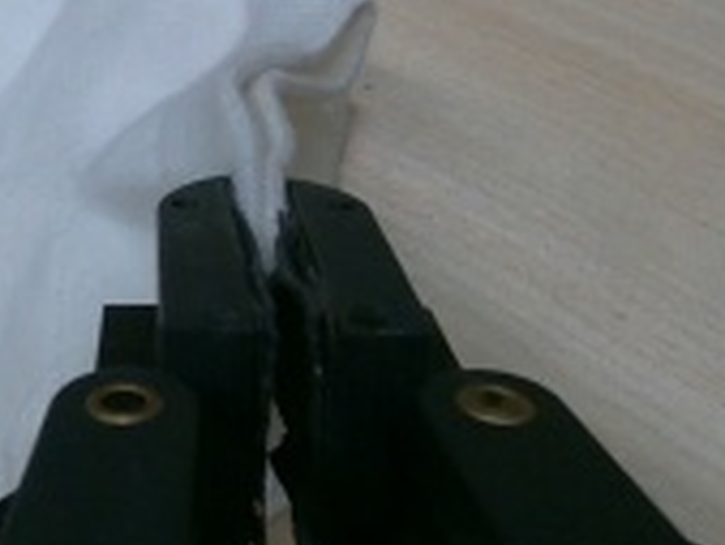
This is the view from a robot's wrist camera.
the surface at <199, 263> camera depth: 8.5 cm
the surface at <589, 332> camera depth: 14.8 cm
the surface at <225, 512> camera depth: 7.9 cm
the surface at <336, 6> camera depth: 12.8 cm
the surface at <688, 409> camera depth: 14.4 cm
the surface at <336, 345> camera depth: 7.6 cm
